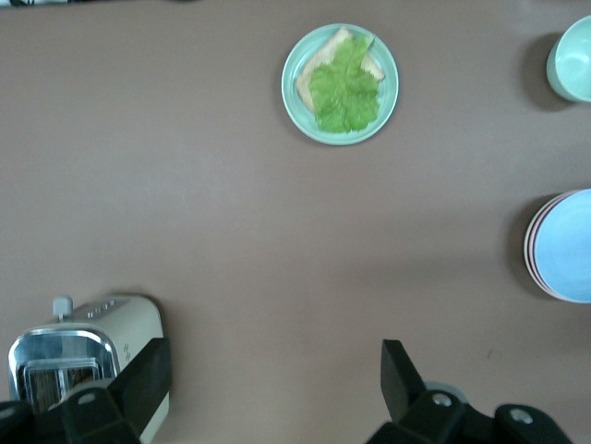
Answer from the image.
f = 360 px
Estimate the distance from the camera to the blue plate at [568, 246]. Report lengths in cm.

62.1 cm

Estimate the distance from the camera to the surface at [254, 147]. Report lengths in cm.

63.4 cm

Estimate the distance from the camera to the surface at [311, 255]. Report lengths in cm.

64.8 cm

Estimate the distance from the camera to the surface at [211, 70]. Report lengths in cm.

62.4 cm

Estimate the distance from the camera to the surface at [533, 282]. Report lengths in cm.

65.4 cm

